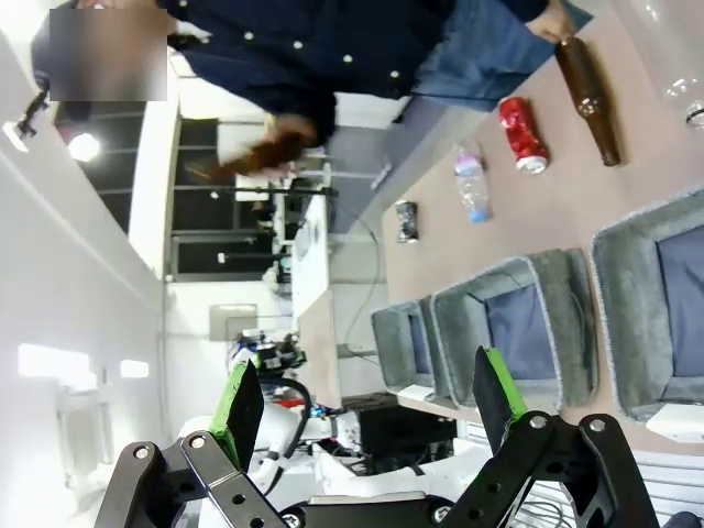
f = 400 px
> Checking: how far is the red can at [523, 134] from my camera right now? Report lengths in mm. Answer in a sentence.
Relative to the camera, the red can at [523, 134] sits at a depth of 573 mm.
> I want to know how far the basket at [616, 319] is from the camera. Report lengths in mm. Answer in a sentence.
The distance from the camera to the basket at [616, 319] is 381 mm.
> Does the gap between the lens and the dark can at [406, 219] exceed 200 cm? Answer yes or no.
no
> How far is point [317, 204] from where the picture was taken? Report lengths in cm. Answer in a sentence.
The estimated depth of point [317, 204] from the camera is 223.9 cm.
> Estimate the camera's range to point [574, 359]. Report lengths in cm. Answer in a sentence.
Relative to the camera, point [574, 359] sits at a depth of 47.0 cm.
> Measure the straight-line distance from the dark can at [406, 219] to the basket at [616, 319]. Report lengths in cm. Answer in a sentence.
The distance from the dark can at [406, 219] to the basket at [616, 319] is 69.1 cm.
